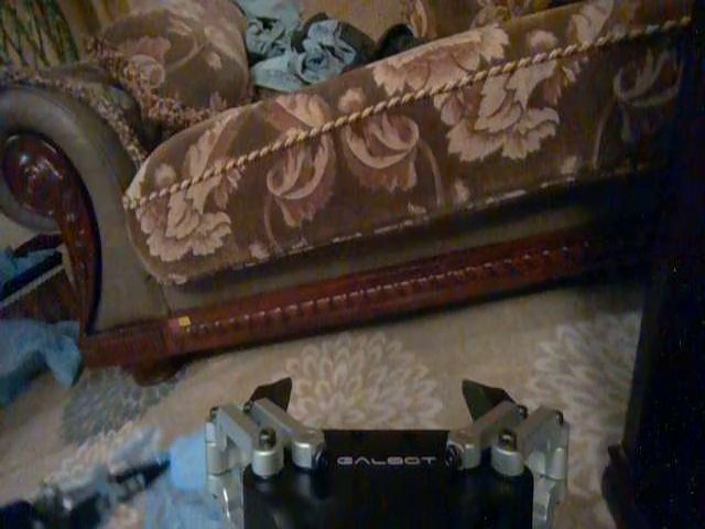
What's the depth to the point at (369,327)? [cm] Depth: 95.4 cm.
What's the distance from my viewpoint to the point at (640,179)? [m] Depth: 0.705 m.
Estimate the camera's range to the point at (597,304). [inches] 32.3 in or so.
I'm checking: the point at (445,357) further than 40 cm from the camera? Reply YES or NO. YES
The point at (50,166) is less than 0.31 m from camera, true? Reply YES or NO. NO
